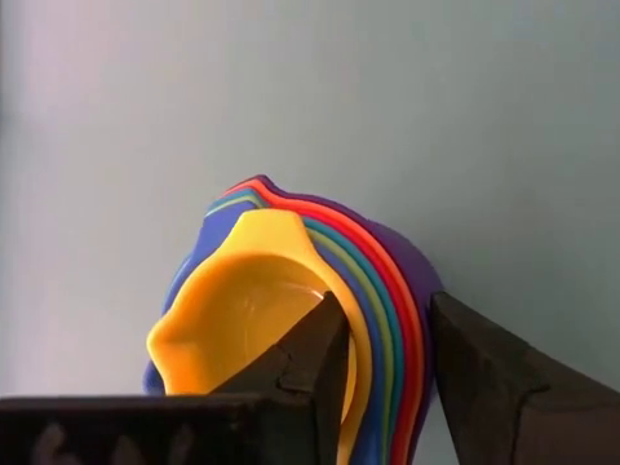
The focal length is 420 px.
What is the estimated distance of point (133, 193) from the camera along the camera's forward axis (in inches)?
10.08

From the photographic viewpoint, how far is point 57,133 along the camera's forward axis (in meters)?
0.306

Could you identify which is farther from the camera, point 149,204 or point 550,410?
point 149,204

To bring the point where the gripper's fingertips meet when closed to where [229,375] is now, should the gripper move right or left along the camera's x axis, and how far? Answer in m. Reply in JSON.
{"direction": "left", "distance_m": 0.043}

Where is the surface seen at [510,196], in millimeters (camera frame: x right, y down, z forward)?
(73, -13, 146)

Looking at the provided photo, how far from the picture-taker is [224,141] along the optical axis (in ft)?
0.732

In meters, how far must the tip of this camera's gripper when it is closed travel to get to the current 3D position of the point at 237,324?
0.043

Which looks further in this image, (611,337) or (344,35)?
(344,35)

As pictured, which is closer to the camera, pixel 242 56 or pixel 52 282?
pixel 242 56

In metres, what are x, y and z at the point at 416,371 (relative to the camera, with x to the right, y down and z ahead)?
(0.025, 0.032, 0.094)

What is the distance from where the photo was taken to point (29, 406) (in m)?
0.038

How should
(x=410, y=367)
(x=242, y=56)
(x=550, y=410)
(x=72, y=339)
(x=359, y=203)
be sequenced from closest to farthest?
(x=550, y=410) → (x=410, y=367) → (x=359, y=203) → (x=242, y=56) → (x=72, y=339)

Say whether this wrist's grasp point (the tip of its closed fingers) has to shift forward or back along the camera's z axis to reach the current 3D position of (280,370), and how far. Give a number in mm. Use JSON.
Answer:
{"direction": "back", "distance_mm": 42}

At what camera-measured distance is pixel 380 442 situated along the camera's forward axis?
0.301 ft

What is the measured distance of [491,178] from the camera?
150 mm

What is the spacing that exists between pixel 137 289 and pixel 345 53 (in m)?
0.169

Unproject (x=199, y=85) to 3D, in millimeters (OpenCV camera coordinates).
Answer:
(-60, -81, 238)

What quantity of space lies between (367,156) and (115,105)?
18.2 cm

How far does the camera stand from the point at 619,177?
129 millimetres

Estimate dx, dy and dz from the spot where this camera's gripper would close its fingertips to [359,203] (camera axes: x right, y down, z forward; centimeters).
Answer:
(0.1, -3.2, 7.0)

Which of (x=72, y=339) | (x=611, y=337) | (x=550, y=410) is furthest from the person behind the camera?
(x=72, y=339)

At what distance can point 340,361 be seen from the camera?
0.081 metres

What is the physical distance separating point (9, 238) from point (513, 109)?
0.343m

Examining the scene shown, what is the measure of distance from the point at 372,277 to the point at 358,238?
1.0 cm

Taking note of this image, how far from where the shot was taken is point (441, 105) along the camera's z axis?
0.164m

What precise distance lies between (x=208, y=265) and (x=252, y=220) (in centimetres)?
1.6

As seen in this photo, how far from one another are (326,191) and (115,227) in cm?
14.4
